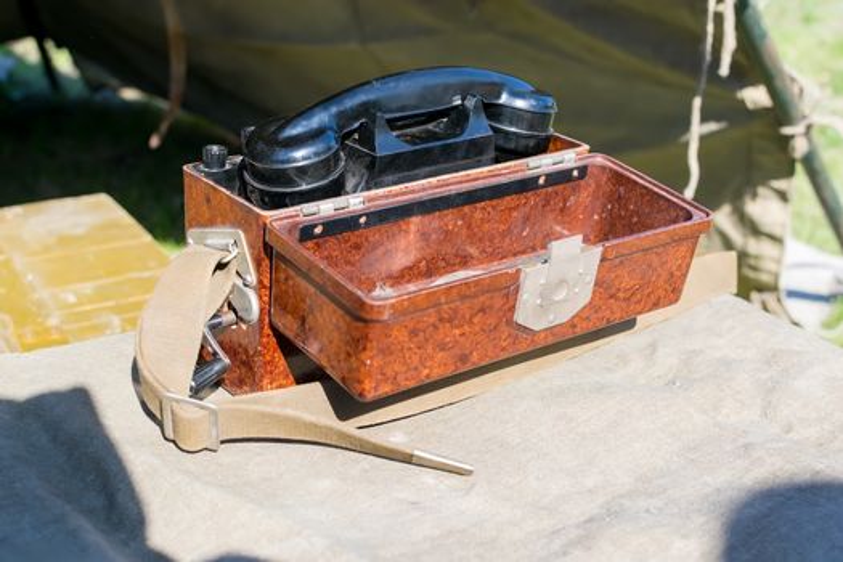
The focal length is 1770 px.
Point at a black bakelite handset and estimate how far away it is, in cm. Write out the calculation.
Pixel: (395, 135)
Edge pixels: (241, 167), (553, 100)
Apparent size = √((553 - 241)² + (167 - 100)²) = 319 px
True size ≈ 21.4 cm
Depth = focal length × true size / apparent size = 1770 × 21.4 / 319 = 118.7 cm
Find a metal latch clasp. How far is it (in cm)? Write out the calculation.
Pixel: (557, 283)
Edge pixels: (524, 325), (588, 246)
Apparent size = √((588 - 524)² + (325 - 246)²) = 102 px
True size ≈ 6.5 cm
Depth = focal length × true size / apparent size = 1770 × 6.5 / 102 = 112.8 cm
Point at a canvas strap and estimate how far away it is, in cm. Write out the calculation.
Pixel: (313, 399)
Edge pixels: (140, 379), (733, 288)
Apparent size = √((733 - 140)² + (379 - 288)²) = 600 px
True size ≈ 37.9 cm
Depth = focal length × true size / apparent size = 1770 × 37.9 / 600 = 111.8 cm
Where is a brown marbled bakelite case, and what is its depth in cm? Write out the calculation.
Pixel: (471, 270)
Edge pixels: (272, 312), (708, 215)
Apparent size = √((708 - 272)² + (312 - 215)²) = 447 px
True size ≈ 29.6 cm
Depth = focal length × true size / apparent size = 1770 × 29.6 / 447 = 117.2 cm
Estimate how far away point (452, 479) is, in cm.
111.3
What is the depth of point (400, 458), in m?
1.121
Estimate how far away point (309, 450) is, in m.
1.127
